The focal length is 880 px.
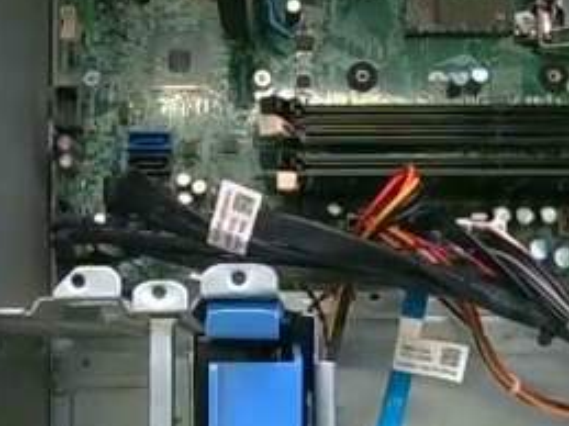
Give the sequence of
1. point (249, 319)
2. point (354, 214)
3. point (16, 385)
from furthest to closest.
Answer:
point (354, 214) → point (16, 385) → point (249, 319)

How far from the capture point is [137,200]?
0.29 metres

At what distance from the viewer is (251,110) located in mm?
350

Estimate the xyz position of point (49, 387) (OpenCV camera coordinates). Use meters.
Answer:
(-0.094, 0.069, 0.340)

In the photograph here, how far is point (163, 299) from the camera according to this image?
196mm

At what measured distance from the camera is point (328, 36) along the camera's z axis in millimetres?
356

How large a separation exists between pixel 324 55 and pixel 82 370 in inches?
6.18

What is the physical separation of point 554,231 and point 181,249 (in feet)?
0.49

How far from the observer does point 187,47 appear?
0.35 m

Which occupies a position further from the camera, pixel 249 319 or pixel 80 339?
pixel 80 339

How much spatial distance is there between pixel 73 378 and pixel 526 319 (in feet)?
0.58

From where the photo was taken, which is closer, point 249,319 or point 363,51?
point 249,319

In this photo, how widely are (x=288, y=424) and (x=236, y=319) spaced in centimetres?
2.7

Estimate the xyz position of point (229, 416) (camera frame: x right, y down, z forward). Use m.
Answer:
(-0.012, 0.046, 0.193)

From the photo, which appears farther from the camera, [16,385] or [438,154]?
[438,154]

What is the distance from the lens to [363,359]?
34.7 cm

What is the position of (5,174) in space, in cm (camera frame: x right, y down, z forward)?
(-8.3, -1.1, 26.3)

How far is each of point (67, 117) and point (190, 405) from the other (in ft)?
0.57

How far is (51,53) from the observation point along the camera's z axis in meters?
0.35

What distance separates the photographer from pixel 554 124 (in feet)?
1.13

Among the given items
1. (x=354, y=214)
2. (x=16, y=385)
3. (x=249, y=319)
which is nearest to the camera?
(x=249, y=319)

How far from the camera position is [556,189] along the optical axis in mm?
339

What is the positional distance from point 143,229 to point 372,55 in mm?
123
